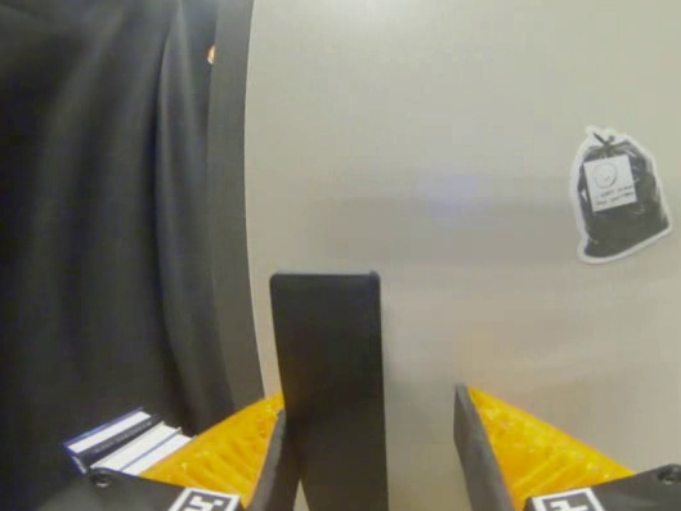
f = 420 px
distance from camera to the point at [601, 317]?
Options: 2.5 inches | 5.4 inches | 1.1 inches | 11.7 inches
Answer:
5.4 inches
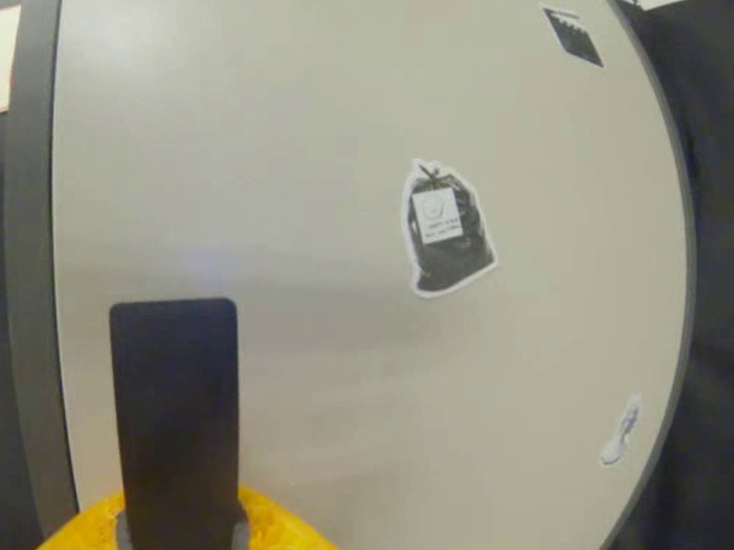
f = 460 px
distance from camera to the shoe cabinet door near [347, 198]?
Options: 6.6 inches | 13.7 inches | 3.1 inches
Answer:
6.6 inches
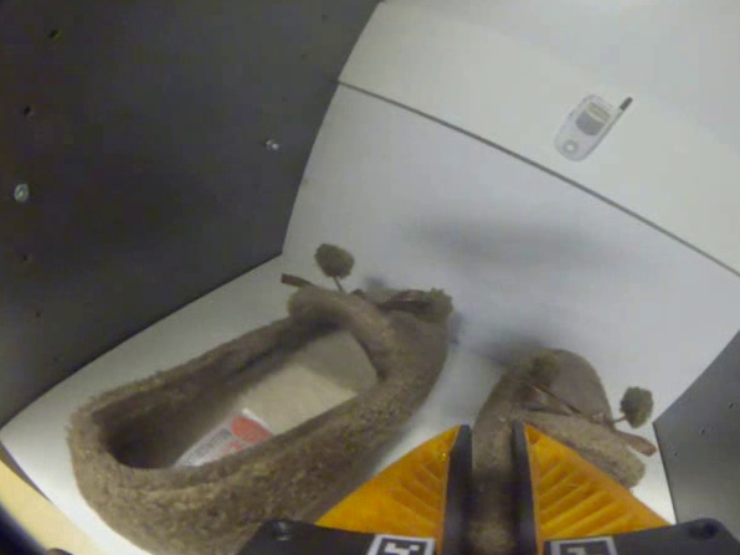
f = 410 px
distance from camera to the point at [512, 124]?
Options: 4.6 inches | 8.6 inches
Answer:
8.6 inches
